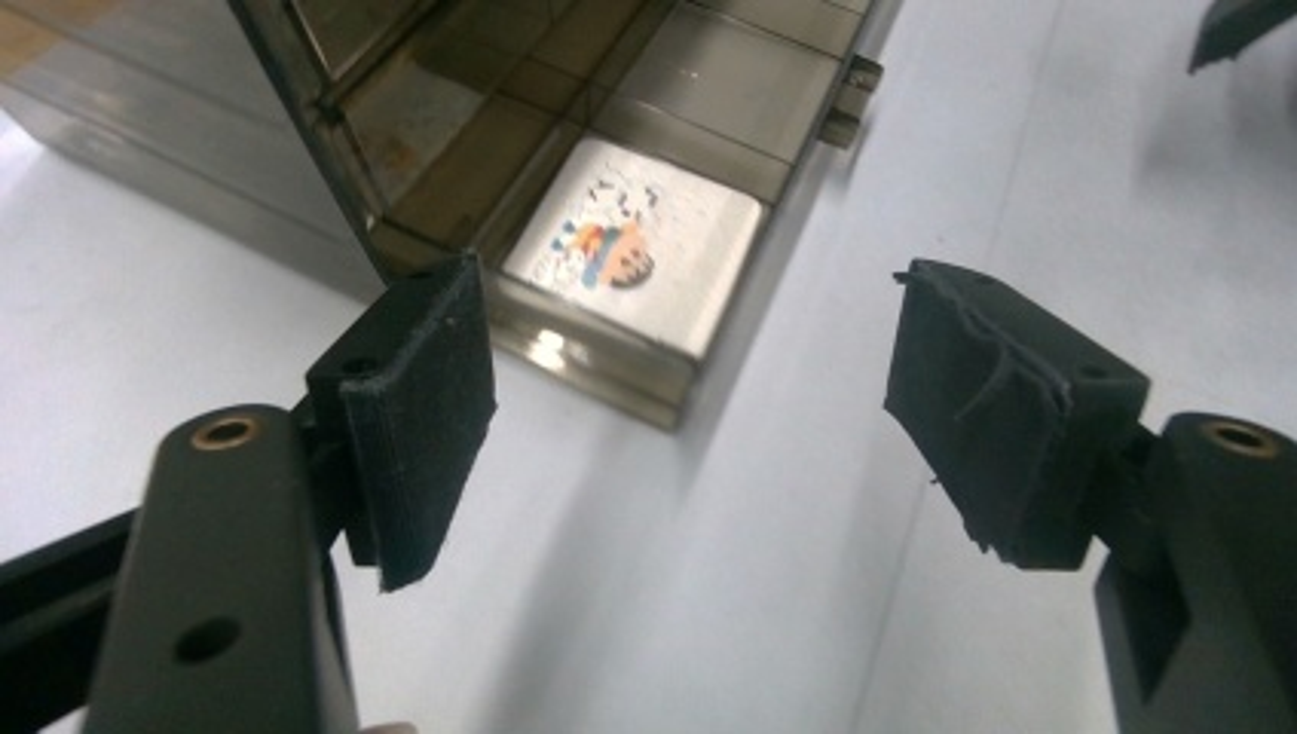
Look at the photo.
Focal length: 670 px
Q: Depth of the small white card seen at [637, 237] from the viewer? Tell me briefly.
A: The range from the camera to the small white card seen at [637, 237] is 18.7 cm.
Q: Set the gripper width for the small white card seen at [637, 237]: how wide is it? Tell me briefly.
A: To grasp the small white card seen at [637, 237], the gripper must open about 5.9 cm.
